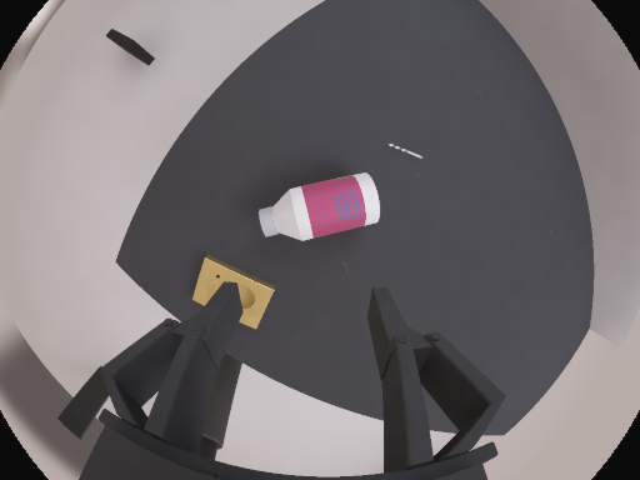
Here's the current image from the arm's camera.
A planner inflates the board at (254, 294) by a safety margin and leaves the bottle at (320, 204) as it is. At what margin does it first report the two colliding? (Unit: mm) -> About 63 millimeters
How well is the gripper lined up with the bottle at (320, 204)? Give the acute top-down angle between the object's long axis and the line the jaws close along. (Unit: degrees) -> About 14 deg
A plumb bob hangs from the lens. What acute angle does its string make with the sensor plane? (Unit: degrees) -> About 76 deg
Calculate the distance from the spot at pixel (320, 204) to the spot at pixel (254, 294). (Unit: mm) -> About 142 millimeters
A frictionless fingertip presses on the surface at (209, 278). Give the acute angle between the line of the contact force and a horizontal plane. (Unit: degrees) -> About 90 deg
